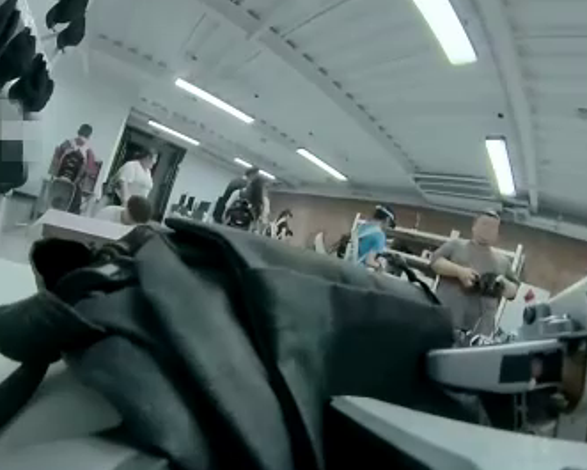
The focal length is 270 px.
farther of the spot at pixel [254, 87] and the spot at pixel [339, 156] = The spot at pixel [339, 156].
estimated 3D distance, the spot at pixel [428, 100] to the spot at pixel [297, 96] = 1.70 m.
range the spot at pixel [339, 156] to the spot at pixel [421, 158] = 1.44 m.
the spot at pixel [343, 201] observed depth = 5.02 m.
line length the spot at pixel [254, 87] to the spot at pixel [343, 201] = 2.52 m.
less depth (the spot at pixel [297, 96] vs the spot at pixel [428, 100]) = The spot at pixel [428, 100].
the spot at pixel [114, 139] depth estimate = 4.29 m.
the spot at pixel [421, 158] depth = 3.96 m.
